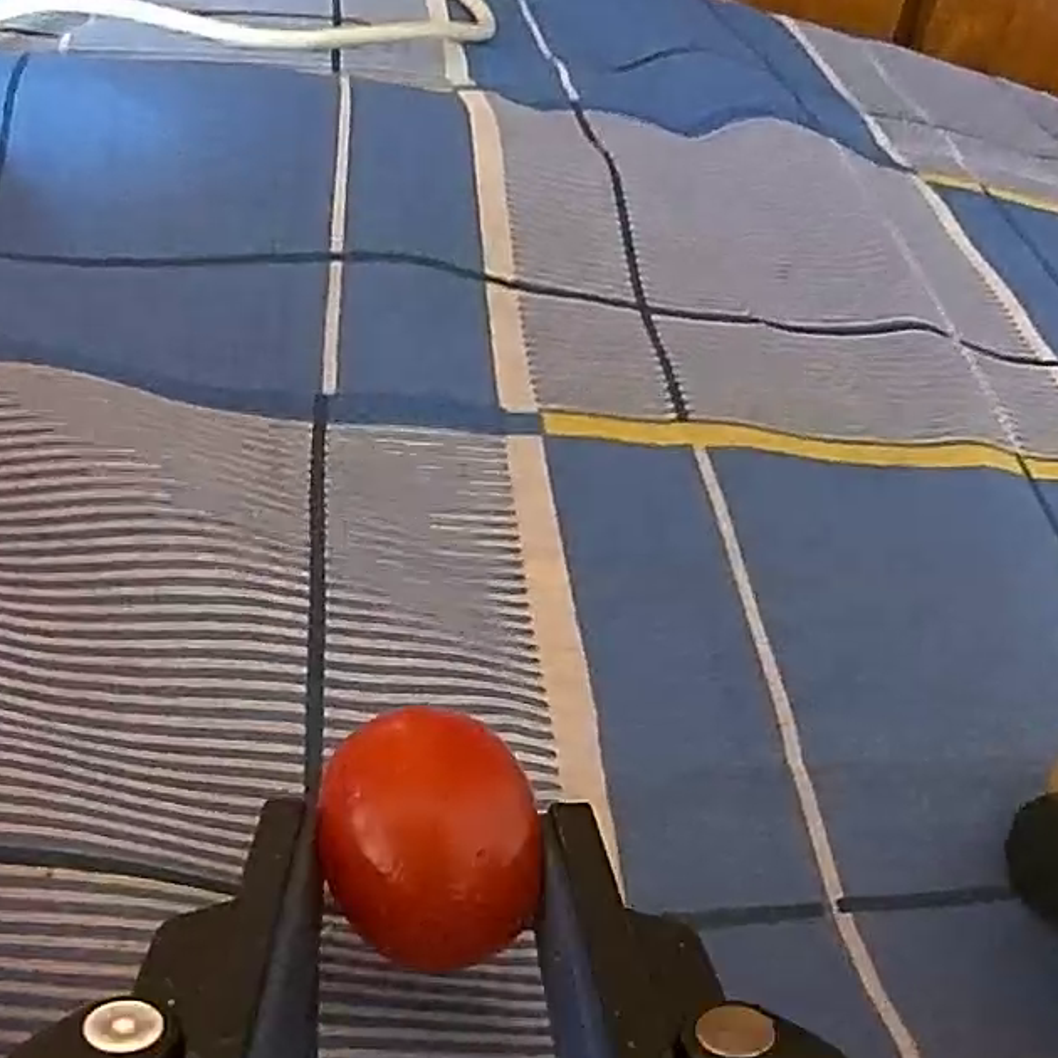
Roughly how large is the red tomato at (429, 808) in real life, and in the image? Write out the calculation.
Real size ≈ 3.0 cm
Edges: (429, 709), (429, 973)
Apparent size = 973 - 709 = 264 px
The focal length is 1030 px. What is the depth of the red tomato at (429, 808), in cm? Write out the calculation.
Depth = focal length × real size / apparent size = 1030 × 3.0 / 264 = 11.7 cm
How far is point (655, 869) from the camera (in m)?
0.144
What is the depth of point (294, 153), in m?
0.260
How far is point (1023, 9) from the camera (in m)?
0.432
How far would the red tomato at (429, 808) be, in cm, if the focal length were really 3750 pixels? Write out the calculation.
Depth = focal length × real size / apparent size = 3750 × 3.0 / 264 = 42.6 cm
